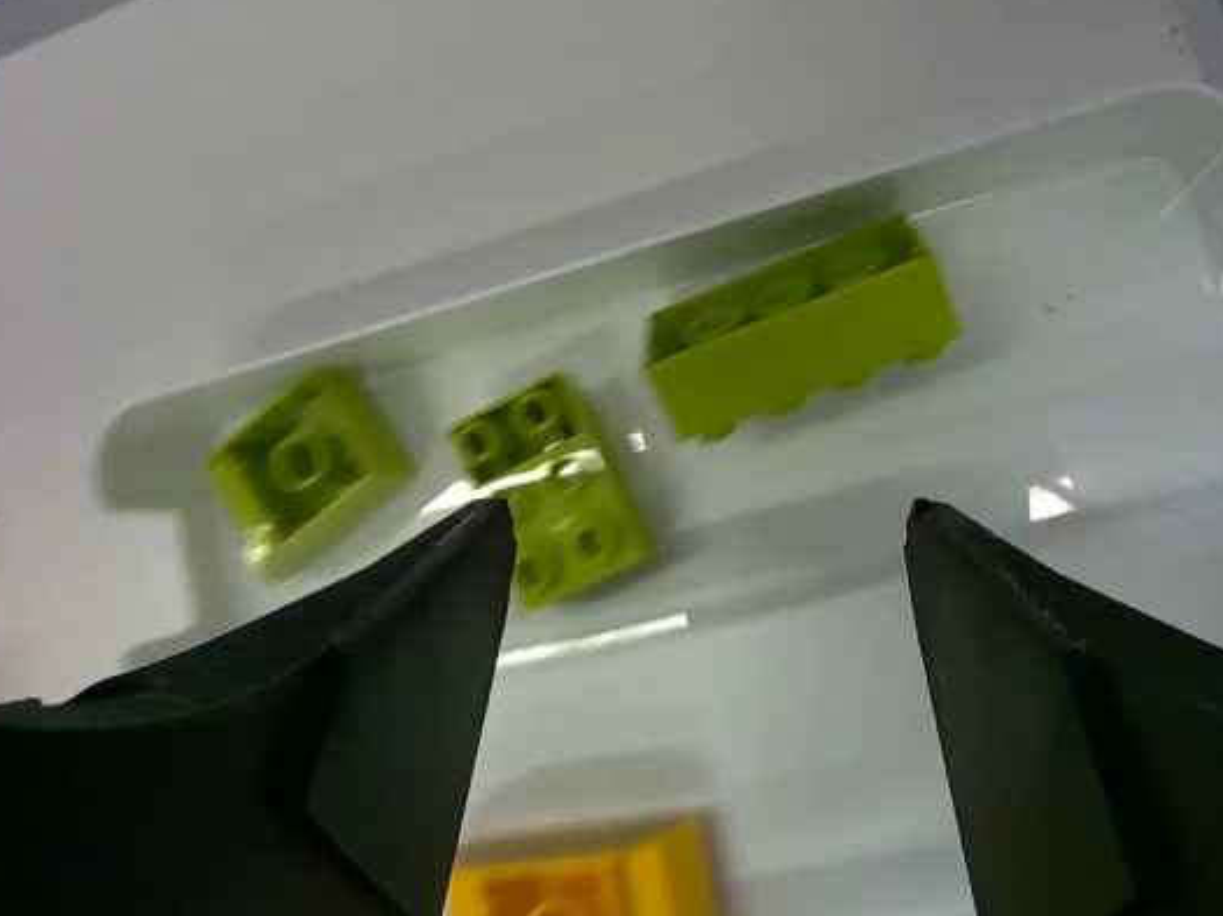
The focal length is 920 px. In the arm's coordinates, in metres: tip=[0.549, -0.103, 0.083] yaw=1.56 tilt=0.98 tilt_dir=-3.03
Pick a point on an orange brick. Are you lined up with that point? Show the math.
Orange brick: pixel (578, 898)
Where the gripper would land if lowered vertically: (762, 512)
Gap right in the picture ≈ -0.038 m
Gap up in the picture ≈ -0.082 m
Picture right, in the arm's axes = (cos(yaw), sin(yaw)) = (cos(1.56), sin(1.56)) = (0.011, 1.000)
Picture up, in the arm's axes = (-sin(yaw), cos(yaw)) = (-1.000, 0.011)
Move = gap right · picture right + gap up · picture up = -0.038 · (0.011, 1.000) + (-0.082) · (-1.000, 0.011) = (0.082, -0.039) m
New position = tip + move = (0.549, -0.103) + (0.082, -0.039) = (0.631, -0.142) m
Distance to move = √(0.082² + (-0.039)²) = 0.091 m
Lined up (within 0.02 m)? 0.091 ≥ 0.02, so no
